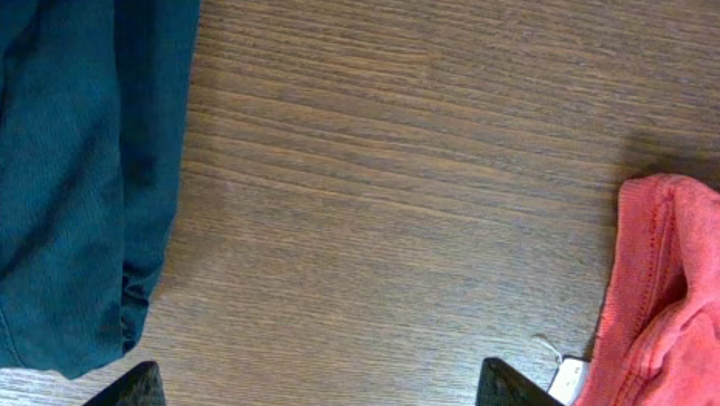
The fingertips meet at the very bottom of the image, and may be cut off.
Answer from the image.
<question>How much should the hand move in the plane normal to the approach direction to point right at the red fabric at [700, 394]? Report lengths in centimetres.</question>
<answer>16.2 to the right, then 9.4 down</answer>
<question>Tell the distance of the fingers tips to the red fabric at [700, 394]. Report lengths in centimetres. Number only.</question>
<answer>20.7</answer>
